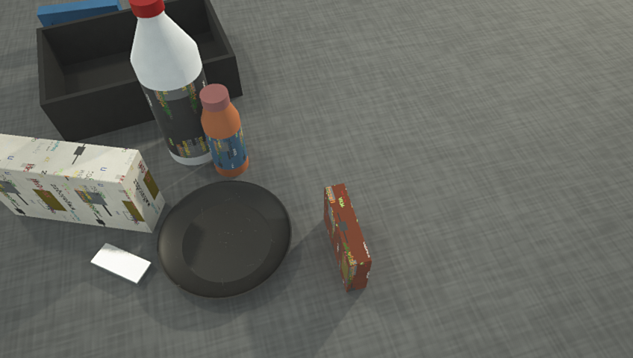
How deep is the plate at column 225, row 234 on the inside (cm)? 1.3
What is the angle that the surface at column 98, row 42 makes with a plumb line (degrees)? 0
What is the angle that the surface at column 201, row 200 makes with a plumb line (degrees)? 62
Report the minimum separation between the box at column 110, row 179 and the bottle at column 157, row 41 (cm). 5.9
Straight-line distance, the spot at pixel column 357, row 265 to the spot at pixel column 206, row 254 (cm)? 17.5
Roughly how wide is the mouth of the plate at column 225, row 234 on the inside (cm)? 14.4
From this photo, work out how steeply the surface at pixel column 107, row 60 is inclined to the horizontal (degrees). 0
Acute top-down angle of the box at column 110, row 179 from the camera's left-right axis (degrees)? 9
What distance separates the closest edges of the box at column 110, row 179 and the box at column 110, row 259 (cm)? 2.3
